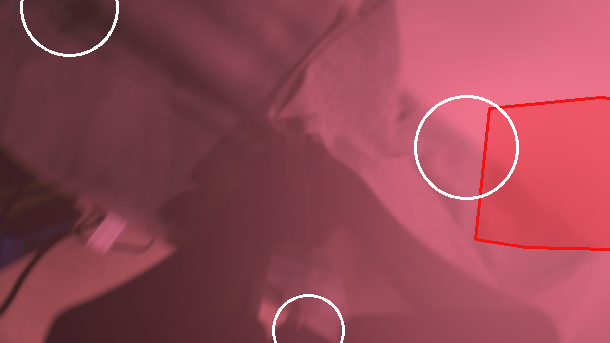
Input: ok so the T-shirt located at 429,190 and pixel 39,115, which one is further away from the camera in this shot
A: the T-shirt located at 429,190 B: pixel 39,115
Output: A
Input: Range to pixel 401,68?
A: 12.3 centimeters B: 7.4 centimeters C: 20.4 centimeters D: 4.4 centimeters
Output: C
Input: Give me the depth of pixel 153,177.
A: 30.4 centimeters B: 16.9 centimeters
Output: B
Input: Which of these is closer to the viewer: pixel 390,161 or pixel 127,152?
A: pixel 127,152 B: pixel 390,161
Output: A
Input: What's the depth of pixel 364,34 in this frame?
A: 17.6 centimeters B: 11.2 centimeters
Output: A
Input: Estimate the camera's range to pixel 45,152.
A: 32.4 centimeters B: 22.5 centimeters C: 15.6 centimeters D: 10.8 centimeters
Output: C
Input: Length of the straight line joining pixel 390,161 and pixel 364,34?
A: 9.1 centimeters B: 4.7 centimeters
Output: A
